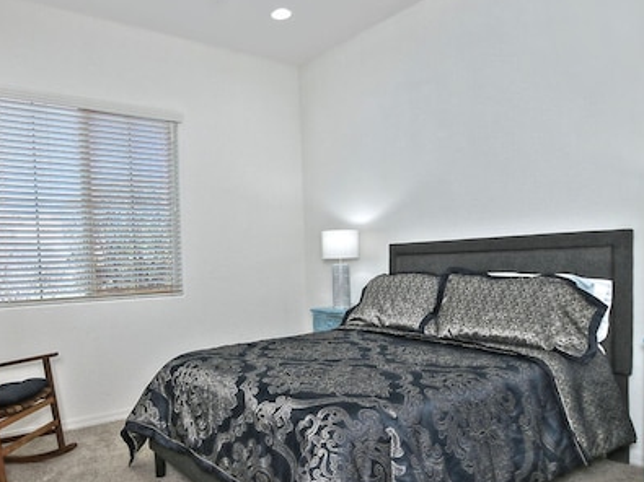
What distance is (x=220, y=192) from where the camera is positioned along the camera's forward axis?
4.25 m

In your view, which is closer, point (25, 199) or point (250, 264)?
point (25, 199)

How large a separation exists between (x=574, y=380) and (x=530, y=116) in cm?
160

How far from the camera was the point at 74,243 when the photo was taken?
341 cm

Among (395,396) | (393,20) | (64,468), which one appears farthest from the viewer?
(393,20)

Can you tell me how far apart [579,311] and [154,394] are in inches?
83.8

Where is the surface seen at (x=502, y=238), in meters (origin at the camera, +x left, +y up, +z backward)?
(-1.09, 0.01, -3.39)

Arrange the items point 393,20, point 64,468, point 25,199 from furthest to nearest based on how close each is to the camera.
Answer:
point 393,20 → point 25,199 → point 64,468

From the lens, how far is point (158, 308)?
3.82m

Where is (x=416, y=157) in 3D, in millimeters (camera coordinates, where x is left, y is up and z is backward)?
(-657, 598, -3905)

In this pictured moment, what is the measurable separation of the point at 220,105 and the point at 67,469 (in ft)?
9.81

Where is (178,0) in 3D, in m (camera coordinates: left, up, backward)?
(0.97, 1.61, -3.44)

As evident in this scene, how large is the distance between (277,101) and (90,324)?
2.55 m

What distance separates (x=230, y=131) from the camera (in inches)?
171

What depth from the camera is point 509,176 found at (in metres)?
3.41

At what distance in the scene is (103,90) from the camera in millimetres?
3601

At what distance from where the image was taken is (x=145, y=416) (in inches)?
97.5

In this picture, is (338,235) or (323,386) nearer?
(323,386)

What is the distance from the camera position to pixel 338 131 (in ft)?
14.8

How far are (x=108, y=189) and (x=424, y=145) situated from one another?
2.30m

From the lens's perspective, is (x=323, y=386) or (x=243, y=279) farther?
(x=243, y=279)

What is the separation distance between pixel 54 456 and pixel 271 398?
67.2 inches

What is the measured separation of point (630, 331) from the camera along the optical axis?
114 inches
